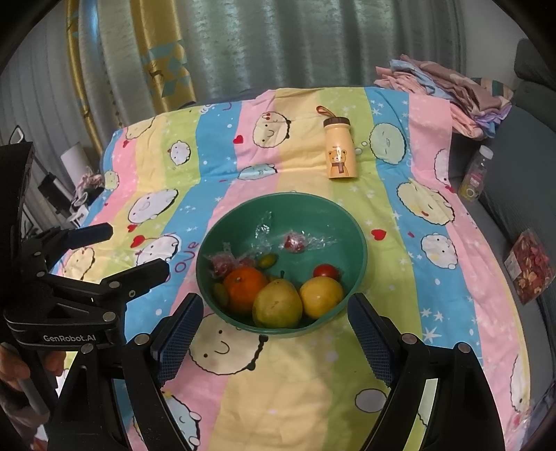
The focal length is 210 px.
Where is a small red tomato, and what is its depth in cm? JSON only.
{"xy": [325, 270], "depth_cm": 27.6}
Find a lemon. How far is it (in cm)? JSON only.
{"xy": [321, 293], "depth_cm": 22.5}
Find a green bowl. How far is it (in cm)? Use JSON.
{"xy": [298, 212], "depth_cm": 32.3}
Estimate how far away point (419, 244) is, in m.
0.316
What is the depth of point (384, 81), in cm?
45.5
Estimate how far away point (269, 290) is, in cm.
22.1
